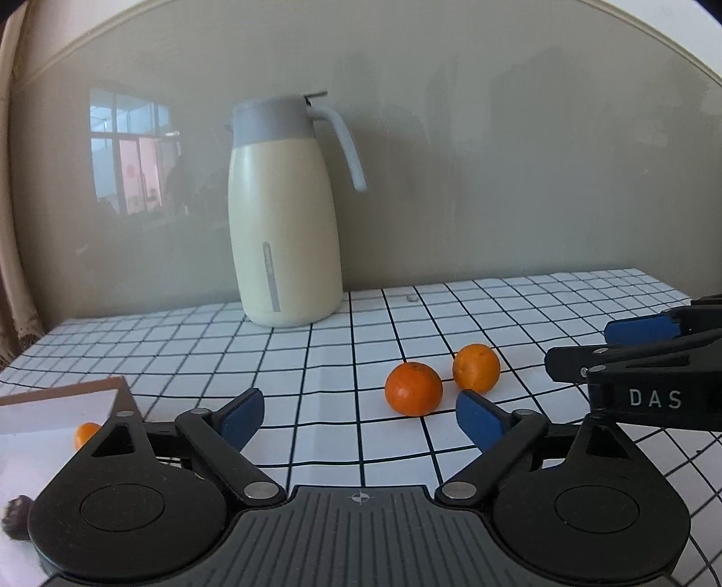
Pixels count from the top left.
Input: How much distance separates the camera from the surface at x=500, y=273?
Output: Approximately 51.4cm.
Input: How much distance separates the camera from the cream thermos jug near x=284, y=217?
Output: Approximately 34.8cm.
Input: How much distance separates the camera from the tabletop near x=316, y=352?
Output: Approximately 34.2cm.
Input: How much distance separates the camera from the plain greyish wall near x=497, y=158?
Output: Approximately 44.4cm.
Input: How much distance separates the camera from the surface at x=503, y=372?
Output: Approximately 28.1cm.
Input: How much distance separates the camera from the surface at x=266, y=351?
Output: Approximately 34.9cm.
